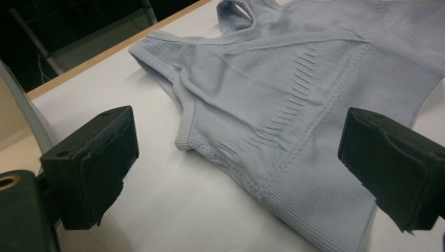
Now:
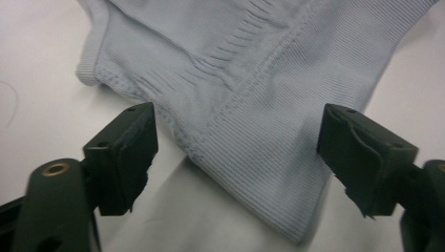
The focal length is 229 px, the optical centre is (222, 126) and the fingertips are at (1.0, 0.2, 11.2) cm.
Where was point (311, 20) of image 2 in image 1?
[340, 98]
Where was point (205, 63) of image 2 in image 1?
[263, 132]
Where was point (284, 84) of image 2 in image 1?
[325, 145]
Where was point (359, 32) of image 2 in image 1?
[381, 103]
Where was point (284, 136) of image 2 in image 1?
[329, 183]
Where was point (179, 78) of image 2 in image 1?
[247, 143]
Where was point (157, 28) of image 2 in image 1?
[228, 110]
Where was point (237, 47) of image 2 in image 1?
[286, 120]
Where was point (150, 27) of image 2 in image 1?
[223, 110]
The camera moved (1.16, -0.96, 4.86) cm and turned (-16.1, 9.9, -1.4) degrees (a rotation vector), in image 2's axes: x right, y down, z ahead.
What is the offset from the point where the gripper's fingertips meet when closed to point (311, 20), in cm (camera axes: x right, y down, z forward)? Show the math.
Same point in image 1: (340, 98)
Lens distortion: small
Corrected for the turn = (340, 98) rotated by (16.1, -9.9, 1.4) degrees = (301, 36)
Disparity in y = 36 − 20 = 16 px
Pixels from centre = 36 − 126 = -90 px
Depth = (focal length × move down − pixels from centre × move ahead) / disparity = (229 × (-0.96) − (-90) × 4.86) / 16 = (-219.84 − (-437.4)) / 16 = 217.56 / 16 = 13.6 cm
Right of the camera = (x − centre x) × depth / focal length = (311 − 222) × 13.6 / 229 = 5.3 cm
Down from the camera = (y − centre y) × depth / focal length = (20 − 126) × 13.6 / 229 = -6.3 cm
Offset = (right, down, depth) − fingertips = (5.3, -6.3, 13.6) − (1.0, 0.2, 11.2) = (4.3, -6.5, 2.4) cm
Is that point where the fingertips would close? no
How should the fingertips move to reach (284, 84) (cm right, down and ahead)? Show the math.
Same point in image 1: (325, 145)
Lens distortion: small
Corrected for the turn = (325, 145) rotated by (16.1, -9.9, 1.4) degrees = (282, 83)
Disparity in x = 282 − 284 = -2 px, too small to triangulate
Estimated depth ≈ 11.9 cm
Right of the camera = (x − centre x) × depth / focal length = (284 − 222) × 11.9 / 229 = 3.2 cm
Down from the camera = (y − centre y) × depth / focal length = (84 − 126) × 11.9 / 229 = -2.2 cm
Offset = (right, down, depth) − fingertips = (3.2, -2.2, 11.9) − (1.0, 0.2, 11.2) = (2.2, -2.4, 0.7) cm
Is that point where the fingertips would close? no
